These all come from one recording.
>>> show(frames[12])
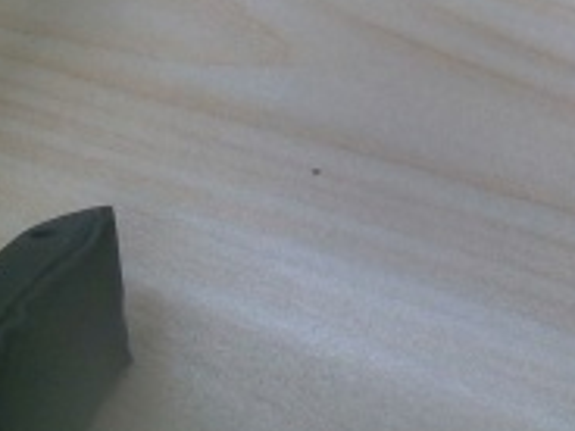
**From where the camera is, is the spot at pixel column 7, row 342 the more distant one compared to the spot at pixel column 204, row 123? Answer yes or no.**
No.

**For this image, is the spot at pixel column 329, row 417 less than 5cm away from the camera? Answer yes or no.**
No.

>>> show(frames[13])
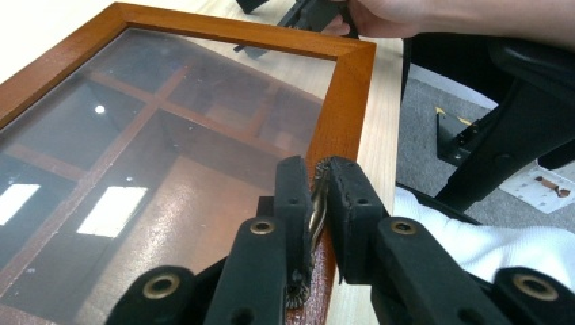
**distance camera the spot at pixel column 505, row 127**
About 37.8cm.

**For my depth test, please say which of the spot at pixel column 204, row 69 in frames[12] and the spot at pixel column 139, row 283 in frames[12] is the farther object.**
The spot at pixel column 204, row 69 in frames[12].

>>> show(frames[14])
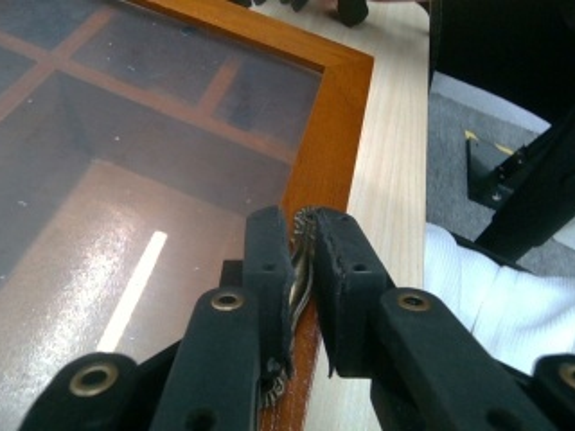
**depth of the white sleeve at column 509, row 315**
About 30.4cm.

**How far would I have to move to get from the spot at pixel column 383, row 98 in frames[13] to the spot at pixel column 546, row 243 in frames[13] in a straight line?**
About 23.2cm.

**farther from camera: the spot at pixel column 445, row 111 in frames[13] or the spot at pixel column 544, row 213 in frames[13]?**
The spot at pixel column 445, row 111 in frames[13].

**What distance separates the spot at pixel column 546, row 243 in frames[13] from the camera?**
About 30.9cm.

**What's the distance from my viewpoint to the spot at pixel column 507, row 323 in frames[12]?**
About 11.7cm.

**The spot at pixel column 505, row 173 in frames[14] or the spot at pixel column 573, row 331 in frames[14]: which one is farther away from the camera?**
The spot at pixel column 505, row 173 in frames[14].

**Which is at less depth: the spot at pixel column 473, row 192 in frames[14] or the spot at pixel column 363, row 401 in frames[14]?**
The spot at pixel column 363, row 401 in frames[14].

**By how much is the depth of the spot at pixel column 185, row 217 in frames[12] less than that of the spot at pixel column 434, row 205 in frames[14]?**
116.6cm.

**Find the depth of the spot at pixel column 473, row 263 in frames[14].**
About 32.8cm.

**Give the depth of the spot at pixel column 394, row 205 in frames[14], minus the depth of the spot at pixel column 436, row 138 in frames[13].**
-119.1cm.

